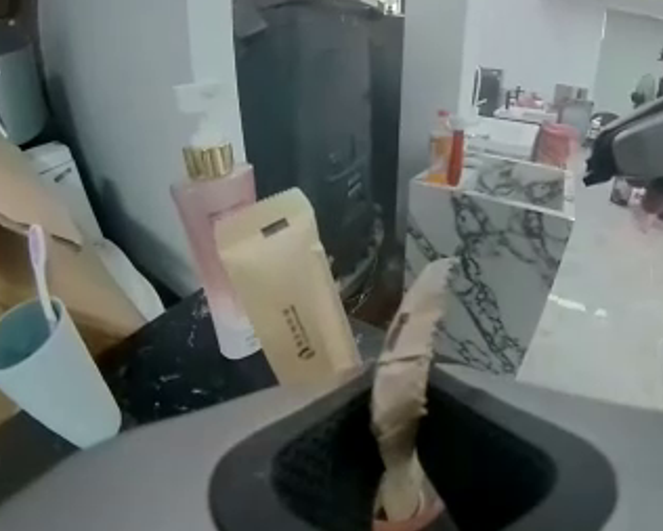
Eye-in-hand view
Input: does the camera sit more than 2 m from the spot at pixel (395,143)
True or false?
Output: false
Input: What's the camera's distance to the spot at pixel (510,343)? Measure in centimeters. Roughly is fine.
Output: 94 cm
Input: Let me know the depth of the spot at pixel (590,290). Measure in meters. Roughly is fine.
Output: 1.53 m
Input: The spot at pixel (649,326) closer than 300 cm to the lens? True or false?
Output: true
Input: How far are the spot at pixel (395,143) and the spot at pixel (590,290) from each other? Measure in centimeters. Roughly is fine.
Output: 150 cm
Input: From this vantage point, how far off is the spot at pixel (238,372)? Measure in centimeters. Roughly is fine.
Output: 32 cm
